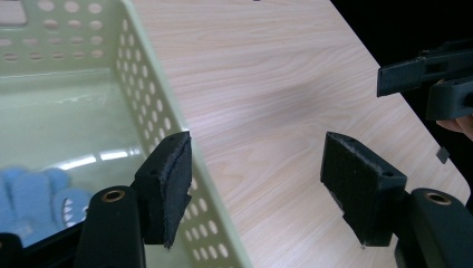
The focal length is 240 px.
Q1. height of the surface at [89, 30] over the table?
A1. 2 inches

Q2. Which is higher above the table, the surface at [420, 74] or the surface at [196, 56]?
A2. The surface at [420, 74]

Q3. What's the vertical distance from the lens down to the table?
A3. 9 inches

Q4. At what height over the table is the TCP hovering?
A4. 5 inches

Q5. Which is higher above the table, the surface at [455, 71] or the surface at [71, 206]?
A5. The surface at [455, 71]

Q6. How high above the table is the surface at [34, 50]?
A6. 1 inch

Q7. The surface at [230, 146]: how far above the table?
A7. 0 inches

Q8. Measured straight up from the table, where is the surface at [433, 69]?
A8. 6 inches

